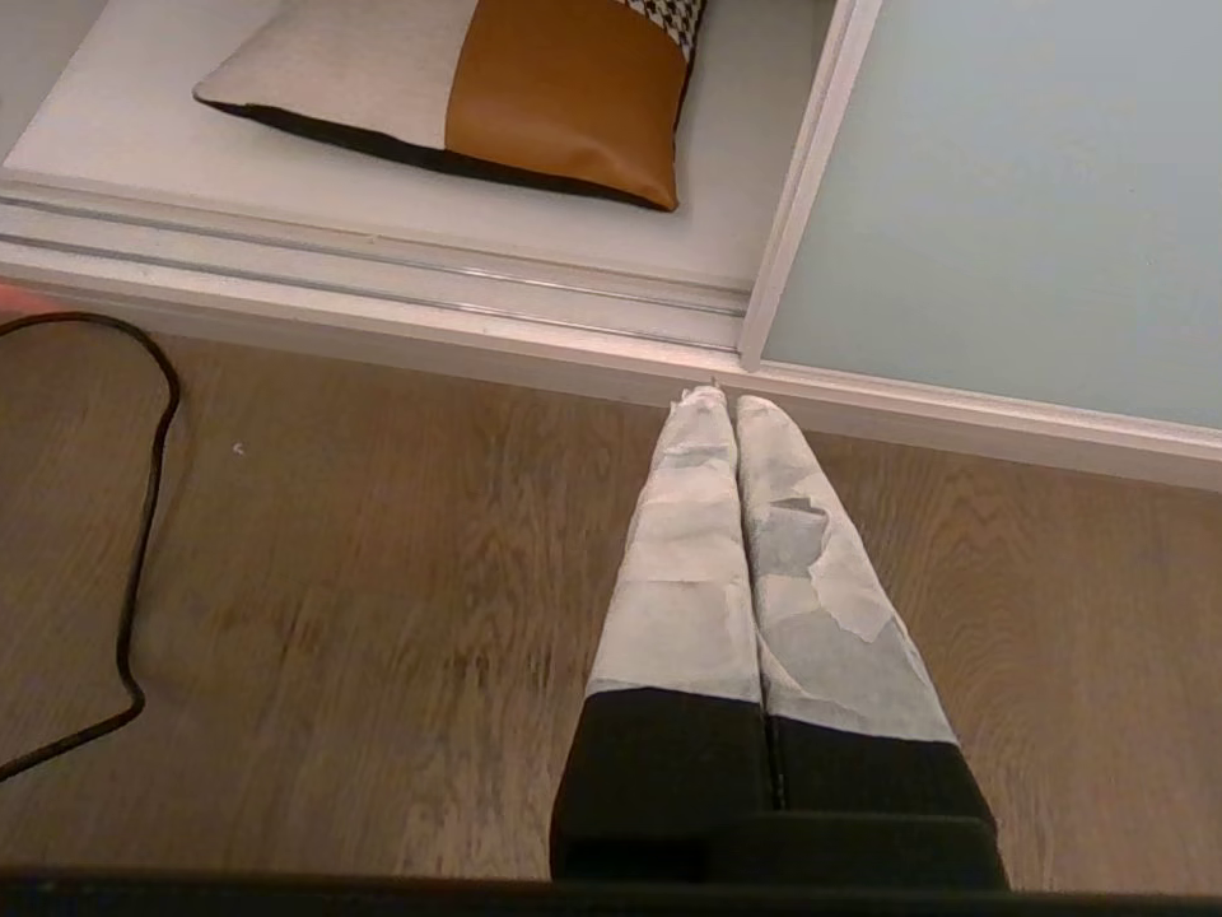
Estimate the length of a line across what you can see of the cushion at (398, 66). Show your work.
True span ≈ 39.6 cm
Edge pixels: (243, 46), (680, 104)
Apparent span = √((680 − 243)² + (104 − 46)²) = 441 px
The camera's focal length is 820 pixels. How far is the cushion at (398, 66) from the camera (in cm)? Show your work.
Distance = focal length × true span ÷ apparent span = 820 × 39.6 ÷ 441 = 73.6 cm
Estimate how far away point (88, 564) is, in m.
0.70
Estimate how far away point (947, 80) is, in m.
0.48
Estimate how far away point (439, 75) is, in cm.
72.3
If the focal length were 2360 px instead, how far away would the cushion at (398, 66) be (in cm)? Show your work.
Distance = focal length × true span ÷ apparent span = 2360 × 39.6 ÷ 441 = 211.9 cm
